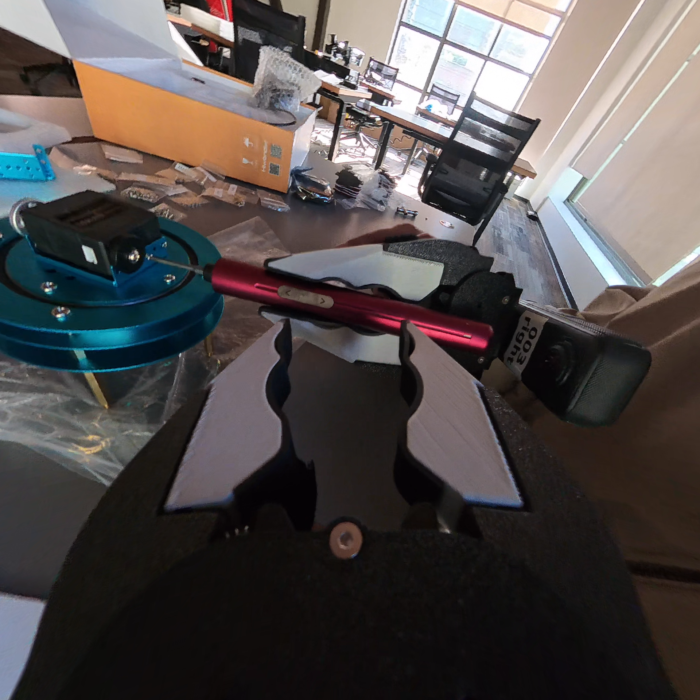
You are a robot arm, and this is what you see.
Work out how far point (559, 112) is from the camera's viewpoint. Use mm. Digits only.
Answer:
4535
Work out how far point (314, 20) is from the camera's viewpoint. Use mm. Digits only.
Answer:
4890
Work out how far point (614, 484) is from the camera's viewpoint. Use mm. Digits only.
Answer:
222
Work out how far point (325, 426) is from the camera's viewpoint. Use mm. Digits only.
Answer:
219
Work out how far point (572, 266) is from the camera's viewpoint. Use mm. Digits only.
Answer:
2836
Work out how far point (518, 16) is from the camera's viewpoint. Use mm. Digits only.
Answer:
4210
